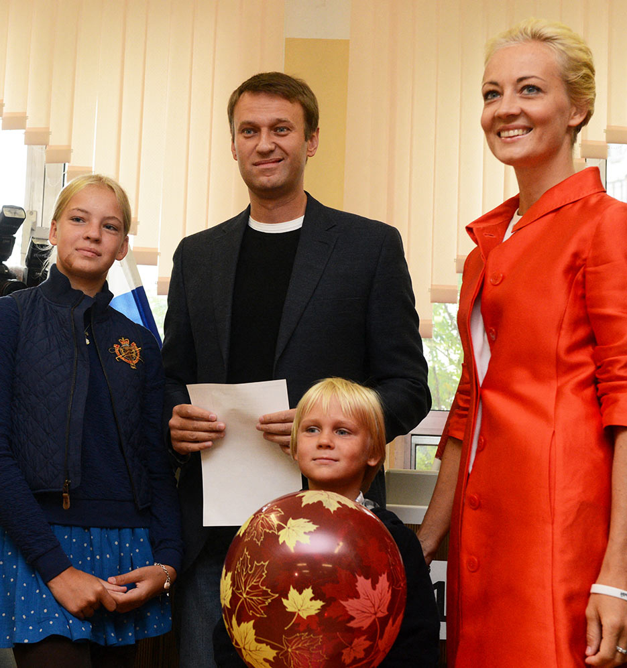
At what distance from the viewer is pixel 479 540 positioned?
1288mm

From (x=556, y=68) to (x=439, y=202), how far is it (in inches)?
75.2

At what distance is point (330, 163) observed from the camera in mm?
3324

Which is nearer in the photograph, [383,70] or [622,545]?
[622,545]

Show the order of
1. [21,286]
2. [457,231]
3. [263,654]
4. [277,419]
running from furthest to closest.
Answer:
[457,231], [21,286], [277,419], [263,654]

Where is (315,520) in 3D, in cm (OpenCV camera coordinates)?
(0, 25, 100)

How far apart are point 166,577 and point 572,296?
3.12ft

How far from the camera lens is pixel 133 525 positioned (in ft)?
5.08

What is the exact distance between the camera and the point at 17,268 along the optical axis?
327cm

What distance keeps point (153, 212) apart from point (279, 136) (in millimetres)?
1682

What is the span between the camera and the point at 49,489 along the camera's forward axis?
1443mm

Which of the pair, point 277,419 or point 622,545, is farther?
point 277,419

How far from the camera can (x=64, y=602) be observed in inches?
54.6

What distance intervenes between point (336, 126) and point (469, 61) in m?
0.62

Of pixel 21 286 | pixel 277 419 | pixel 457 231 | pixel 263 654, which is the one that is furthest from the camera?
pixel 457 231

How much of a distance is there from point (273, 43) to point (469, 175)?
1033mm

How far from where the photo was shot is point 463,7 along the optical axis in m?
3.26

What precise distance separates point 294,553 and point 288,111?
1109mm

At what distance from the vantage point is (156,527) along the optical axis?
1584 millimetres

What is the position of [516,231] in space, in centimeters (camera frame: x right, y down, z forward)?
(36, -18, 137)

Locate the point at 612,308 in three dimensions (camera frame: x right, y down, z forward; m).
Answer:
(0.45, -0.04, 1.15)

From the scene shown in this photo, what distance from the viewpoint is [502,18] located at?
324cm

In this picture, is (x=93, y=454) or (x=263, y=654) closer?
(x=263, y=654)
